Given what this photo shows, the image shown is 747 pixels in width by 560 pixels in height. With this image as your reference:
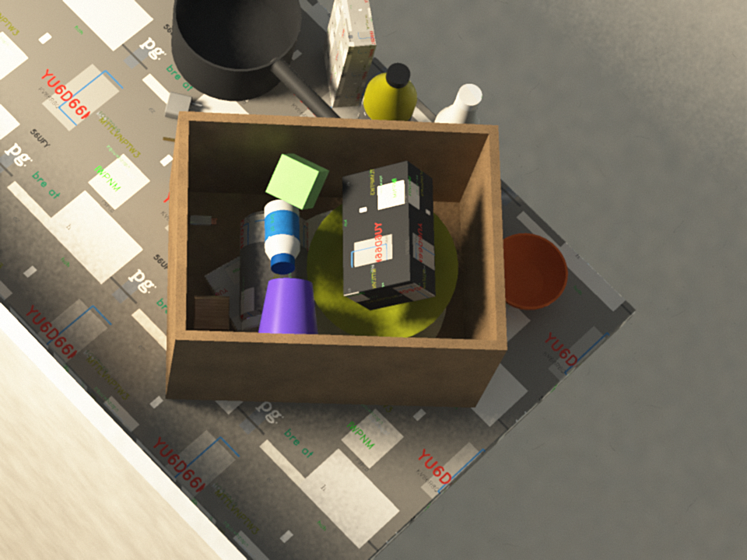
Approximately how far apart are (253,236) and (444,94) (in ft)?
4.20

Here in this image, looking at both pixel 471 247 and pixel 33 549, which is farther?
pixel 33 549

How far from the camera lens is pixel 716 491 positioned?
3.92 m

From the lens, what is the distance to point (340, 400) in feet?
9.73

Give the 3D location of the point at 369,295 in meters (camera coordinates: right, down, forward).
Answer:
(-0.004, 0.019, 2.841)

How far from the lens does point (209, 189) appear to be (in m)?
3.05

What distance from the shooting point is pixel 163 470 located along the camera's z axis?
293.2cm

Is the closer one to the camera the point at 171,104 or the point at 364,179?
the point at 364,179

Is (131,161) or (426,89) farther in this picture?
(426,89)

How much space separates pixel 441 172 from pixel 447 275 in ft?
0.51

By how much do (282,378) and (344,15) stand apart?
18.88 inches

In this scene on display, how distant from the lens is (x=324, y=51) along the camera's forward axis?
3147mm

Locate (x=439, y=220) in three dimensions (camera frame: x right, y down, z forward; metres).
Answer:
(0.083, -0.076, 2.941)

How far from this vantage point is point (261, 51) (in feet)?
10.31

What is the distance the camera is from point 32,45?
10.188 feet

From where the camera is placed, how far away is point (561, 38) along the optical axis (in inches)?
165.63

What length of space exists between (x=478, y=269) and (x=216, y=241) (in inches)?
13.83

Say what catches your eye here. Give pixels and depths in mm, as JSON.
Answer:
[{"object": "bottle", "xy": [282, 236], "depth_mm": 2850}]
